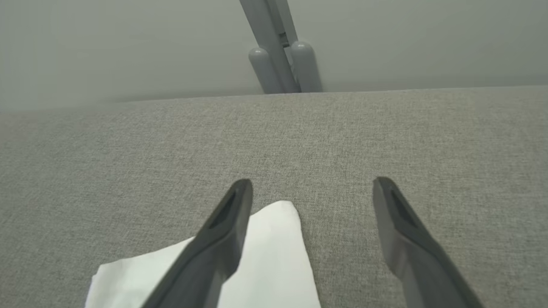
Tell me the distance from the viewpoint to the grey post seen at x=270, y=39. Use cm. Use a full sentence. Seen from the camera, the grey post seen at x=270, y=39 lies at a depth of 50.7 centimetres.
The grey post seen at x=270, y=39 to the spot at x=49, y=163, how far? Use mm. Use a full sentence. Going straight from the grey post seen at x=270, y=39 to the spot at x=49, y=163 covers 355 millimetres.
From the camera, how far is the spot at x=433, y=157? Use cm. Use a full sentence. From the viewpoint of this photo, the spot at x=433, y=157 is 17.1 centimetres away.
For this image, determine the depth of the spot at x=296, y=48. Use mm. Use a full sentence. Measured from the camera, the spot at x=296, y=48 is 502 millimetres away.
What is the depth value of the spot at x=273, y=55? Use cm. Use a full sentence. From the lens, the spot at x=273, y=55 is about 53.1 centimetres away.
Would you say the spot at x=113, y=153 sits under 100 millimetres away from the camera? Nope
